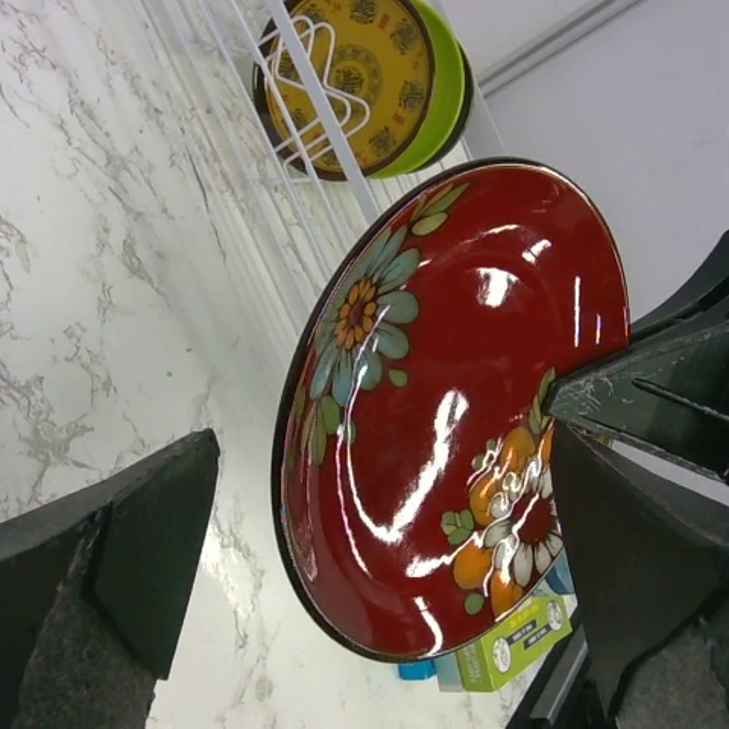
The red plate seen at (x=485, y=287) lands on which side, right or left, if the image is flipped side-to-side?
left
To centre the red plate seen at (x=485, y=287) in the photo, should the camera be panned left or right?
right
